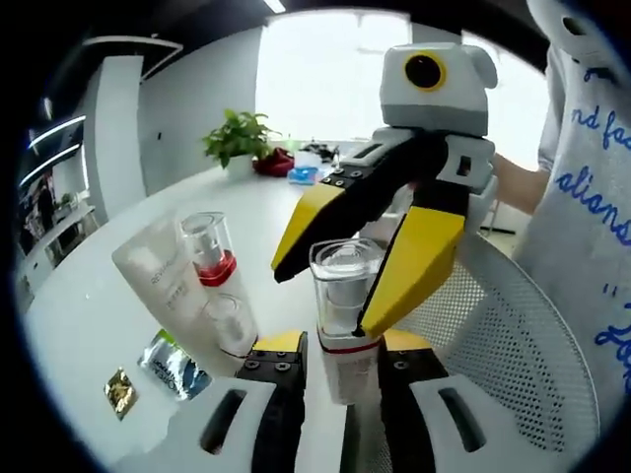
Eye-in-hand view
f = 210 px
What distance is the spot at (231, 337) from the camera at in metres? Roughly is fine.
Roughly 0.12m.
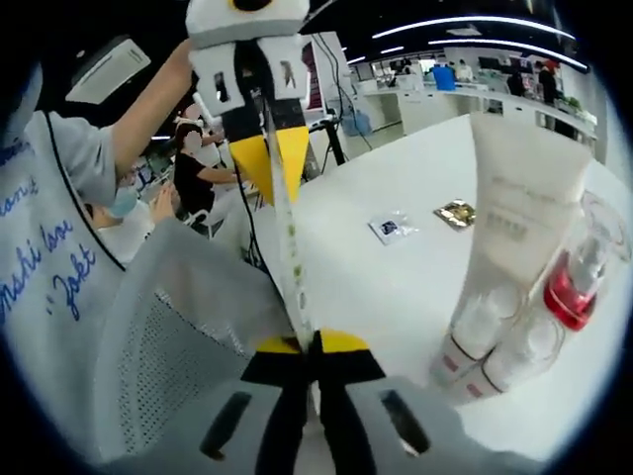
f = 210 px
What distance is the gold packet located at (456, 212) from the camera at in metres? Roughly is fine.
Roughly 0.27m.
